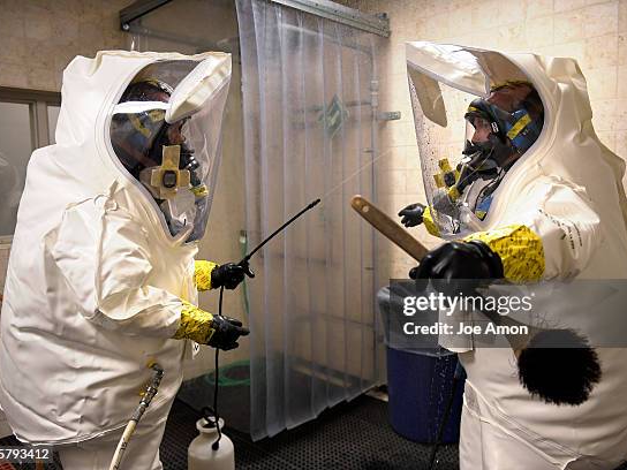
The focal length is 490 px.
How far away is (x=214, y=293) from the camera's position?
116 inches

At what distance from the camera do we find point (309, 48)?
2.34 metres

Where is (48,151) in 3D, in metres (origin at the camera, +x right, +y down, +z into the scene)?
(-0.78, -0.25, 1.46)

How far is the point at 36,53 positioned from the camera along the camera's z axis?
8.23ft

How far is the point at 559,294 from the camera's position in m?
1.21

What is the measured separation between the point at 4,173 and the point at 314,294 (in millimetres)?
1702

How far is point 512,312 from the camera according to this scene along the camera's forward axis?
1.24 meters

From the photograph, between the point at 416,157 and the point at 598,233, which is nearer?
the point at 598,233

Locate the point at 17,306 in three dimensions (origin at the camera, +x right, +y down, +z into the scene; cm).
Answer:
(-84, 21, 141)

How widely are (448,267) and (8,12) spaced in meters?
2.59

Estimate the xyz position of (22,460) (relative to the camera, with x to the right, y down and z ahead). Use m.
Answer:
(-1.11, 0.86, 1.88)

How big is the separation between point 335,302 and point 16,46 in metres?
2.06

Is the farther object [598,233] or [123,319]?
[123,319]

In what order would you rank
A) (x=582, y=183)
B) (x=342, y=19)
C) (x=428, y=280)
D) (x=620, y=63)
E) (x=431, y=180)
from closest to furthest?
(x=428, y=280) < (x=582, y=183) < (x=431, y=180) < (x=620, y=63) < (x=342, y=19)

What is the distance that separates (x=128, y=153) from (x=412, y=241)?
2.94 feet

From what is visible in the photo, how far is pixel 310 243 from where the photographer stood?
8.11ft

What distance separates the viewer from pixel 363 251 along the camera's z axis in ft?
9.06

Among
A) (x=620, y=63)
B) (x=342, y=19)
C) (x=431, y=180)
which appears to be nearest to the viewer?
(x=431, y=180)

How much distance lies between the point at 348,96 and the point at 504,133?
4.42 ft

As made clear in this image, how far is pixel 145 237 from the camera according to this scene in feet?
4.67

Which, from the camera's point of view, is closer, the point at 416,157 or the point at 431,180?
the point at 431,180

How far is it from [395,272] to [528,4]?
5.06 feet

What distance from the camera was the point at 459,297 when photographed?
1154 millimetres
